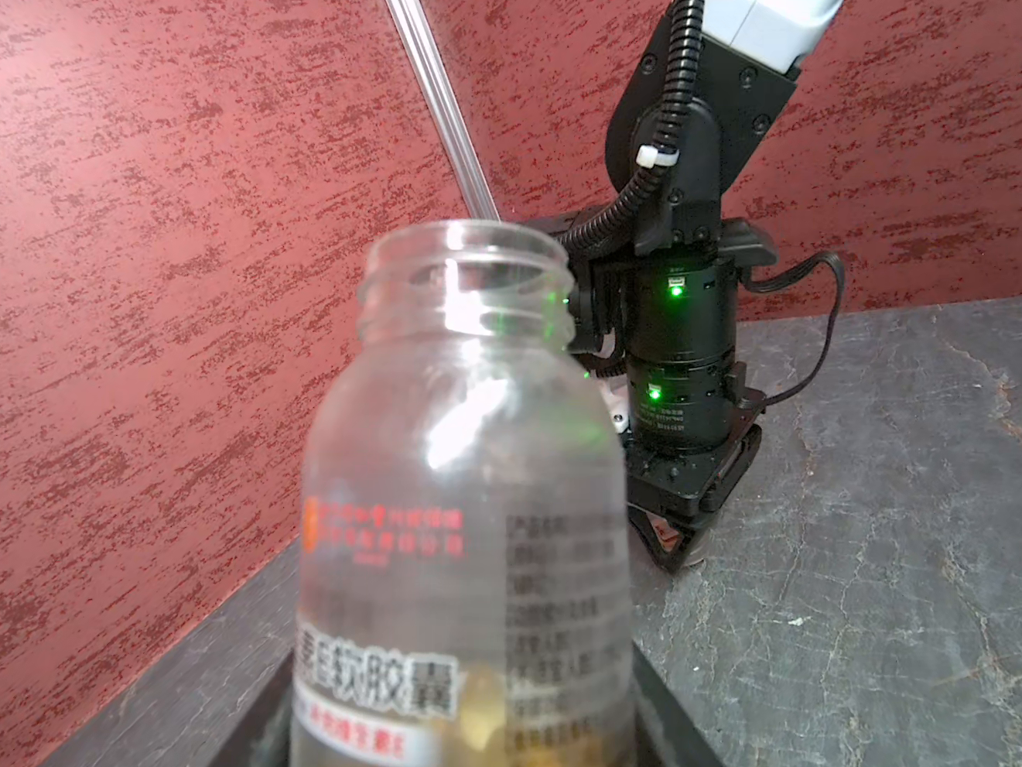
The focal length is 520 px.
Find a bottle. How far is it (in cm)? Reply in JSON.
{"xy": [463, 718], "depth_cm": 5.8}
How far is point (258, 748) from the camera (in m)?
0.069
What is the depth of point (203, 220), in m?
0.605
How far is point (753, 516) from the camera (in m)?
0.378
